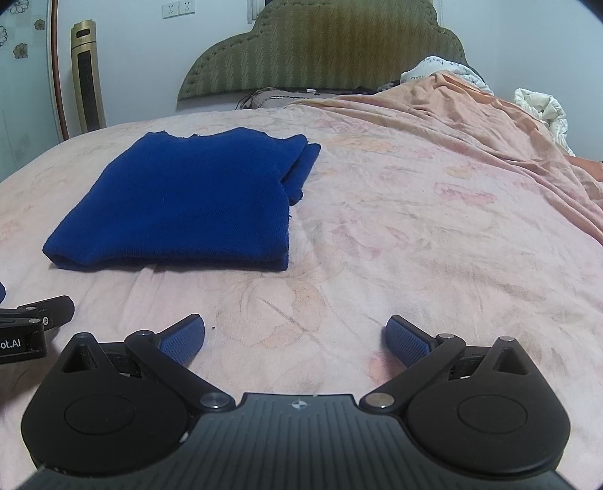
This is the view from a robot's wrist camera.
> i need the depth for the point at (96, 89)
89.5 cm
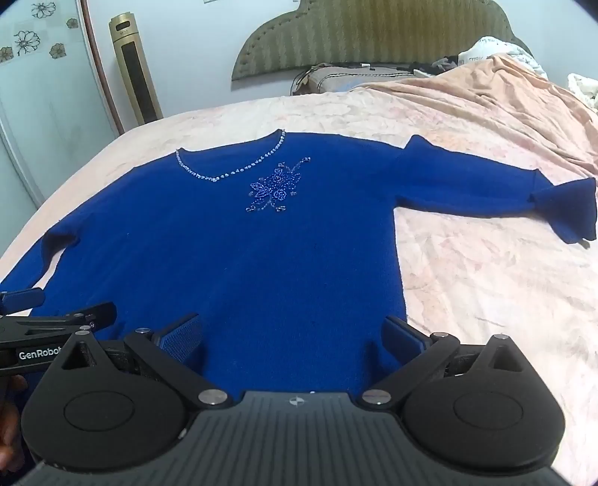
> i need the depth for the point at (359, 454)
4.0 cm
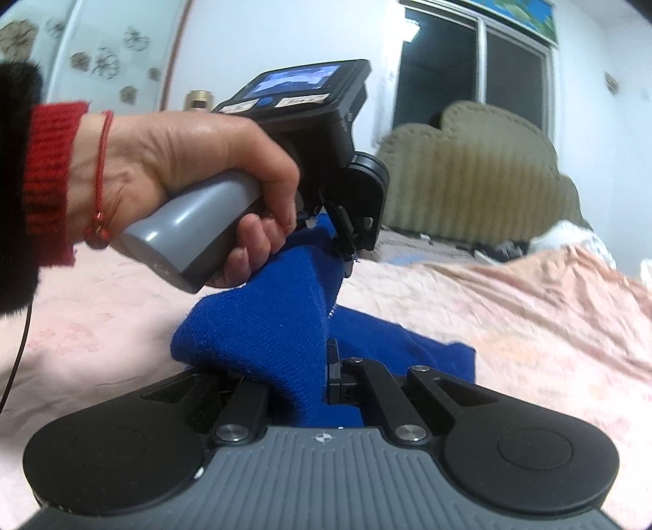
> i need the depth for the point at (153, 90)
118.0 cm
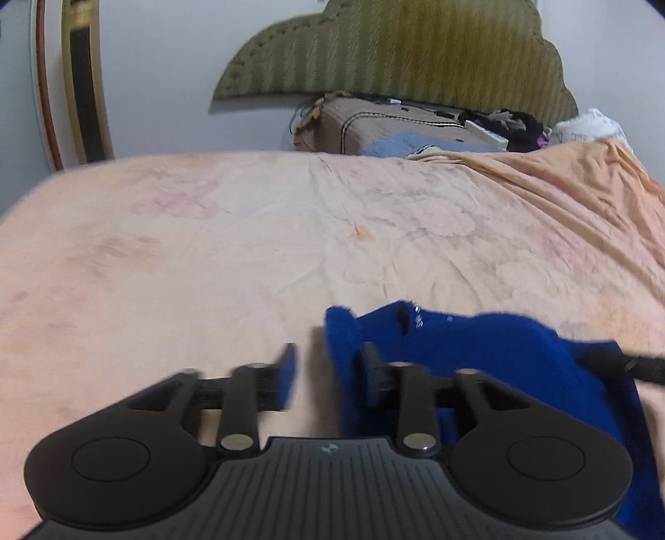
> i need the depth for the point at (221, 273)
24.1 cm
